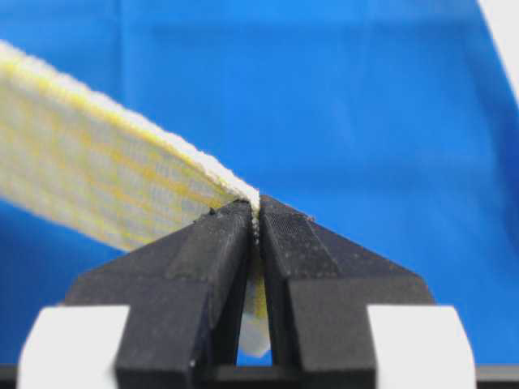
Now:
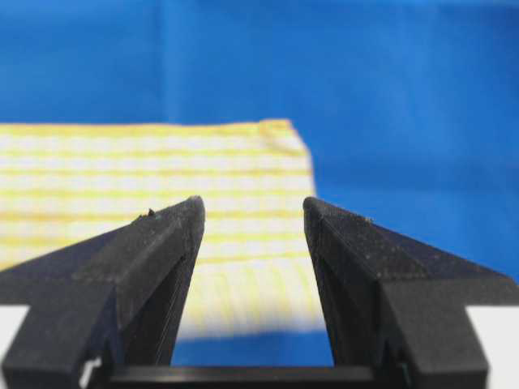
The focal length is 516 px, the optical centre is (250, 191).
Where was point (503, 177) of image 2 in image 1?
[445, 167]
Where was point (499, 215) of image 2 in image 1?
[443, 201]
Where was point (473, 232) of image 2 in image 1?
[421, 218]
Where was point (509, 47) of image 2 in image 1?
[443, 53]
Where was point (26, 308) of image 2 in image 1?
on the gripper
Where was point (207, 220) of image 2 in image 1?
hidden
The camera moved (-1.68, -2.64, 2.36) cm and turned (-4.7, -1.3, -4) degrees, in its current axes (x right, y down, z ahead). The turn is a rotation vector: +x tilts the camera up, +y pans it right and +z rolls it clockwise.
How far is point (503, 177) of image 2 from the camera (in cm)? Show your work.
In image 1: (445, 167)
Lens distortion: small
Corrected for the turn = (445, 167) rotated by (4.7, 1.3, 4) degrees = (462, 138)
Parallax in x = 462 - 503 = -41 px
Pixels from centre = 462 - 250 = 212 px
Depth = (focal length * move right - pixels from centre * move ahead) / parallax = (516 * (-1.68) - 212 * 2.36) / (-41) = (-866.88 - 500.32) / (-41) = -1367.2 / (-41) = 33.3 cm
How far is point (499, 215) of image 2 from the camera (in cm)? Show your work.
In image 1: (443, 201)
Lens distortion: small
Corrected for the turn = (443, 201) rotated by (4.7, 1.3, 4) degrees = (457, 173)
Parallax in x = 457 - 499 = -42 px
Pixels from centre = 457 - 250 = 207 px
Depth = (focal length * move right - pixels from centre * move ahead) / parallax = (516 * (-1.68) - 207 * 2.36) / (-42) = (-866.88 - 488.52) / (-42) = -1355.4 / (-42) = 32.3 cm
